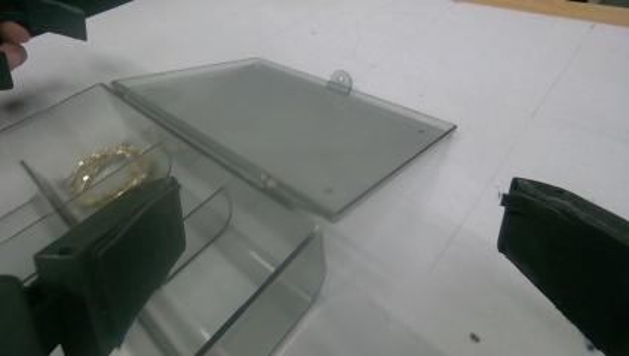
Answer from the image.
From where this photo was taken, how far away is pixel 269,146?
20.8 cm
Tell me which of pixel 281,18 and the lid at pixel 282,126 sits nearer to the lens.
The lid at pixel 282,126
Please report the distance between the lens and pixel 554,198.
7.1 cm
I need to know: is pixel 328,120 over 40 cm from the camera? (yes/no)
No
